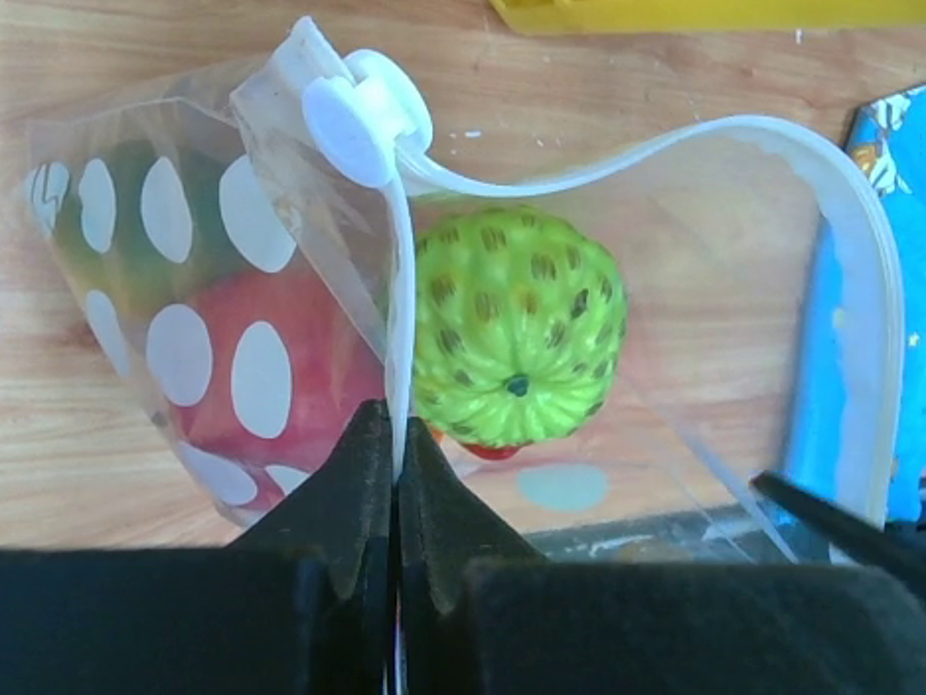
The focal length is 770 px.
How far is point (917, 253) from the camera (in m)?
0.507
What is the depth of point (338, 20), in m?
0.334
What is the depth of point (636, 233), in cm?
41.8
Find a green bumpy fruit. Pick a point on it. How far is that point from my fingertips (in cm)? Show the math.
Where the fingertips would meet: pixel (393, 430), depth ≈ 14.9 cm
Green bumpy fruit: pixel (518, 297), depth ≈ 20.5 cm
Forward = object depth − fingertip depth = 20.5 − 14.9 = 5.6 cm
Right of the fingertips ≈ 3.3 cm
Down from the fingertips ≈ -2.8 cm
Distance = √(forward² + right² + down²) = √(5.6² + 3.3² + (-2.8)²) = 7.1 cm
